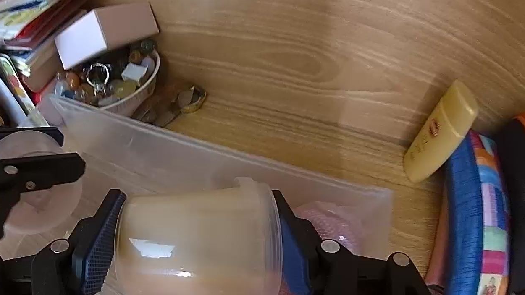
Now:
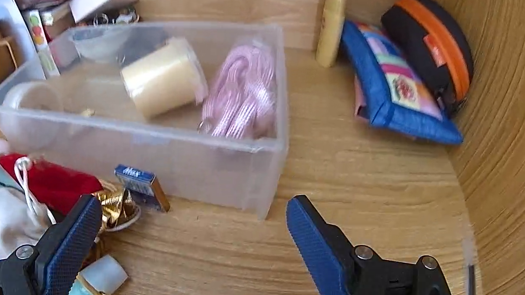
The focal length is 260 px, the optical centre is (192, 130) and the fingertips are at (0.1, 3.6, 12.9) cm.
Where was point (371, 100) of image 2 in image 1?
out of view
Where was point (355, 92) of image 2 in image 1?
[436, 246]
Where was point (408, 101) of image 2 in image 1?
out of view
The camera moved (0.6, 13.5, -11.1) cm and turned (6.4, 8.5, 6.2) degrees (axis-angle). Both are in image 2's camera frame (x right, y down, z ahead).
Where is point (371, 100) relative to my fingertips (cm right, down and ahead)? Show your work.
In image 1: out of view, so can't triangulate
Depth ≈ 19.1 cm
Right of the camera ≈ 15.9 cm
Down from the camera ≈ -2.7 cm
Offset = (right, down, depth) - fingertips = (15.9, -2.7, 19.1) - (0.1, 3.6, 12.9) = (15.8, -6.3, 6.2) cm
Between the fingers? no
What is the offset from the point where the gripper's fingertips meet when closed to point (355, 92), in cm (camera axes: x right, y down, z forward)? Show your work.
In image 1: (436, 246)
Lens distortion: too large to triangulate
Depth ≈ 25.9 cm
Right of the camera ≈ 19.1 cm
Down from the camera ≈ -4.5 cm
Offset = (right, down, depth) - fingertips = (19.1, -4.5, 25.9) - (0.1, 3.6, 12.9) = (19.0, -8.1, 13.0) cm
Between the fingers? no
